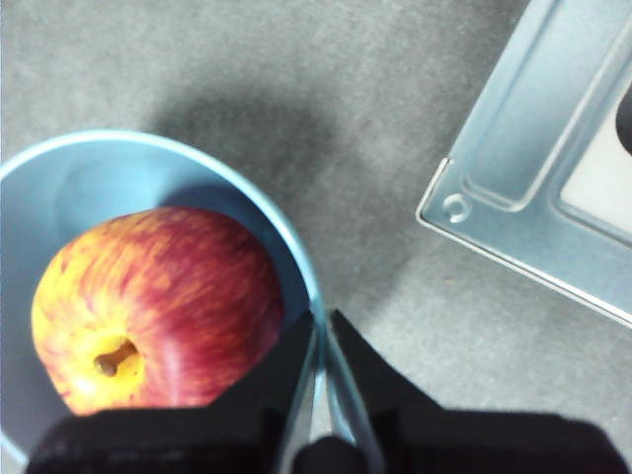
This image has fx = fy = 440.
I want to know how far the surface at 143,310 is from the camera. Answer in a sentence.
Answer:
From the viewpoint of this photo, the surface at 143,310 is 0.121 m away.
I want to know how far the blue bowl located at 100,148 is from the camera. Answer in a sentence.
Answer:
From the viewpoint of this photo, the blue bowl located at 100,148 is 0.137 m away.
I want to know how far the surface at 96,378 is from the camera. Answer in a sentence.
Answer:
From the viewpoint of this photo, the surface at 96,378 is 0.133 m away.
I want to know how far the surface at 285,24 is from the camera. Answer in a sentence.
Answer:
From the viewpoint of this photo, the surface at 285,24 is 0.163 m away.
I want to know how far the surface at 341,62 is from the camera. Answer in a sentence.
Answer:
From the viewpoint of this photo, the surface at 341,62 is 0.162 m away.
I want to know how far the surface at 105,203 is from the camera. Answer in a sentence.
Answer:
From the viewpoint of this photo, the surface at 105,203 is 0.161 m away.
